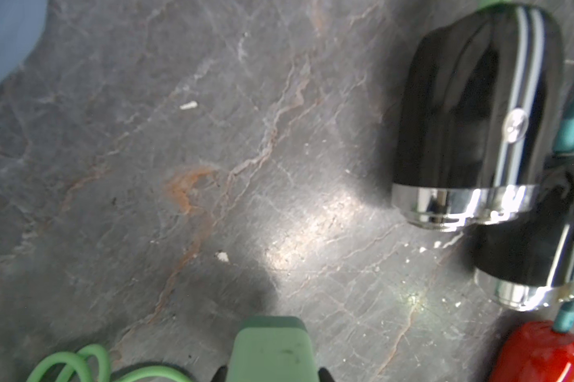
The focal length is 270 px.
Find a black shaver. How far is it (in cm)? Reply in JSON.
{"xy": [479, 122], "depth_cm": 8.6}
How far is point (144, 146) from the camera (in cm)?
8.9
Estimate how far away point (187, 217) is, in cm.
10.0
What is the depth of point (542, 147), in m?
0.096
